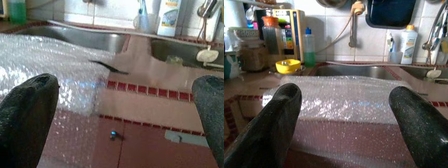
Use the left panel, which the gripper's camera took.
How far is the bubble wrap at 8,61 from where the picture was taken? ~0.416 meters
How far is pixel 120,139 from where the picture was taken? ~0.519 meters
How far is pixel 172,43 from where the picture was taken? ~0.805 meters
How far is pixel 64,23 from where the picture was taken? ~0.859 meters
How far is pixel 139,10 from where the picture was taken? ~0.777 meters
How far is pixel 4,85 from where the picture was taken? ~0.406 meters
